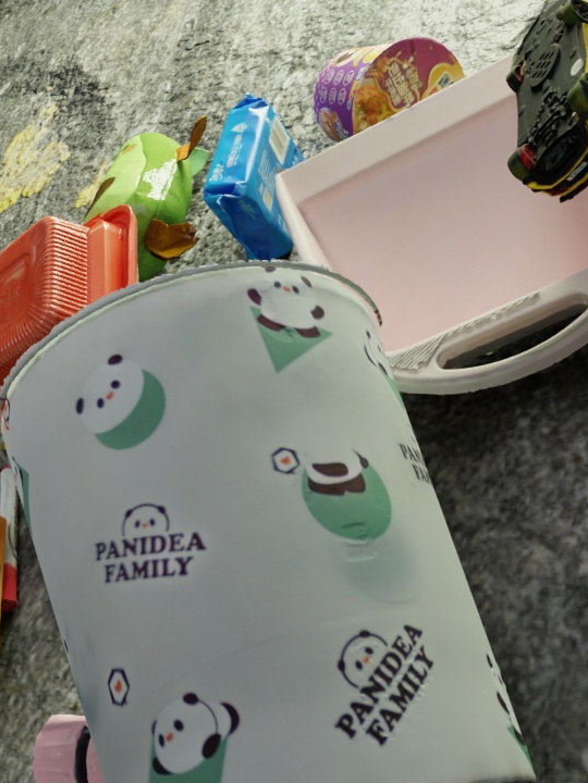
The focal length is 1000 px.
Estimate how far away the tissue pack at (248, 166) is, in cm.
88.9
